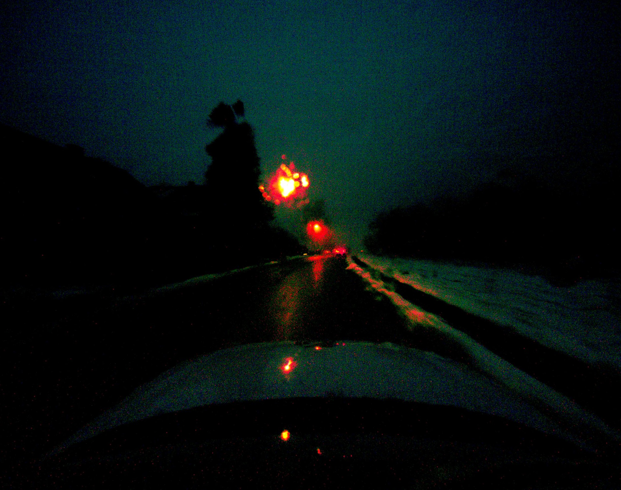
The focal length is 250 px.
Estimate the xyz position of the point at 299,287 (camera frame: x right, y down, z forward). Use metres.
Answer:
(-0.42, 1.51, 9.15)

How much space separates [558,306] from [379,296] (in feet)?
11.9

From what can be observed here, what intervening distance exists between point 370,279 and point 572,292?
5.88 metres

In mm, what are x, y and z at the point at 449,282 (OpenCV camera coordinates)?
(4641, 1222, 8437)

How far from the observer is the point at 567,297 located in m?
6.50

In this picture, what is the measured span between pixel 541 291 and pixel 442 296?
3.51 metres

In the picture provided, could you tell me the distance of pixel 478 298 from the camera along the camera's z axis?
18.4 feet

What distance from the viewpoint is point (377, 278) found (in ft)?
32.5

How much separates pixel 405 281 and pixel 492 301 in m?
3.90

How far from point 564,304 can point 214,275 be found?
12282mm

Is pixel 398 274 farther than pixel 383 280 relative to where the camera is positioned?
Yes

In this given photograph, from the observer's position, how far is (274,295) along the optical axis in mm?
7668

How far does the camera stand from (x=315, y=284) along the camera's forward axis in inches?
378

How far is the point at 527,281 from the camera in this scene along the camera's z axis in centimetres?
1025

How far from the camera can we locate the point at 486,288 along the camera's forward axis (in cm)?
668

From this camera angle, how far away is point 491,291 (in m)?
6.67

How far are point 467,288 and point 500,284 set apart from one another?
8.31 ft

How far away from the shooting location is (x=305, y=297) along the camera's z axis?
7.40m

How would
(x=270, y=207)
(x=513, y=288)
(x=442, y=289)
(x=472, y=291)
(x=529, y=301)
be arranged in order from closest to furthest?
(x=529, y=301)
(x=472, y=291)
(x=442, y=289)
(x=513, y=288)
(x=270, y=207)

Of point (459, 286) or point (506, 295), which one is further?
point (459, 286)

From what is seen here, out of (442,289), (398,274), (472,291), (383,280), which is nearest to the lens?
(472,291)

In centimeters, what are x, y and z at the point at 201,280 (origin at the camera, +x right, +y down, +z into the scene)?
(-474, 151, 1108)

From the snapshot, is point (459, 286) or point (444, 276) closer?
point (459, 286)
